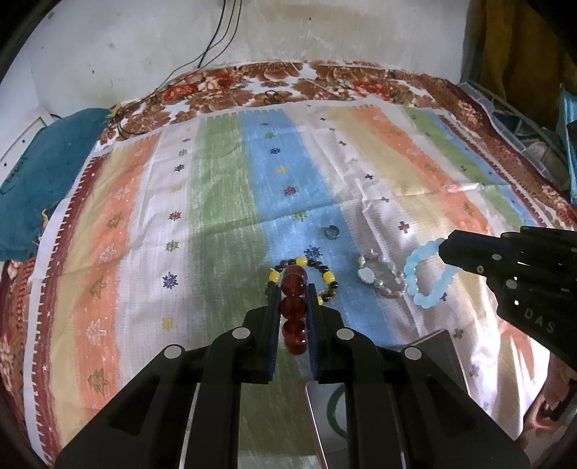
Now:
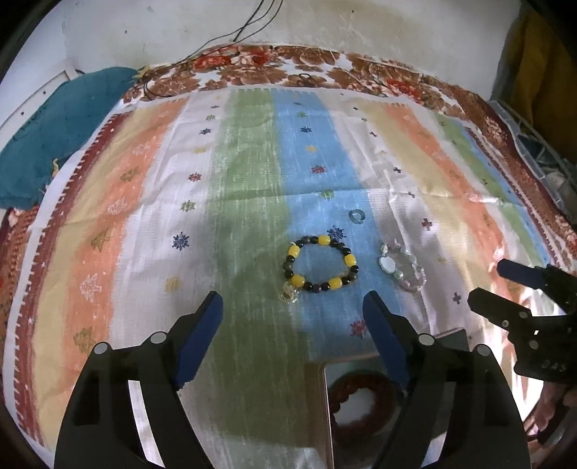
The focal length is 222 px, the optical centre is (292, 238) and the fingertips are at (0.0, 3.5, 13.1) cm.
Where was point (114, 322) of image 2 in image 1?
[122, 362]
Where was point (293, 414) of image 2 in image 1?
[294, 428]
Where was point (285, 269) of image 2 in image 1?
[267, 295]
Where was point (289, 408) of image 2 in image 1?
[289, 423]
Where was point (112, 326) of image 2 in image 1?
[121, 365]
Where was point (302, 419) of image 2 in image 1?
[302, 431]
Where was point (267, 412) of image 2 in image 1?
[269, 429]
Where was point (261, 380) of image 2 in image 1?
[259, 401]
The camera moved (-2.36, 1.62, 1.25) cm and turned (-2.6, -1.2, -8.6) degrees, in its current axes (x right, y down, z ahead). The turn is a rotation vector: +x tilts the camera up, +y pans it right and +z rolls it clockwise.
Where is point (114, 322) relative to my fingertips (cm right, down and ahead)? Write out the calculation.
Same point in image 1: (122, 362)
Lens distortion: too large to triangulate
Depth ~ 17.2 cm
Right of the camera ~ -19.5 cm
Down from the camera ~ 9.3 cm
From the fingertips = (right, down, depth) - fingertips = (-19.5, 9.3, 17.2) - (0.0, 3.5, 13.1) = (-19.5, 5.8, 4.1) cm
Between the fingers? no
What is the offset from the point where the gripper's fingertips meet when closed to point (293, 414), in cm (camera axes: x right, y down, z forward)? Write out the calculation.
Same point in image 1: (294, 428)
Lens distortion: too large to triangulate
Depth ~ 15.2 cm
Right of the camera ~ 0.1 cm
Down from the camera ~ 15.8 cm
From the fingertips = (right, down, depth) - fingertips = (0.1, 15.8, 15.2) - (0.0, 3.5, 13.1) = (0.1, 12.3, 2.1) cm
Between the fingers? no
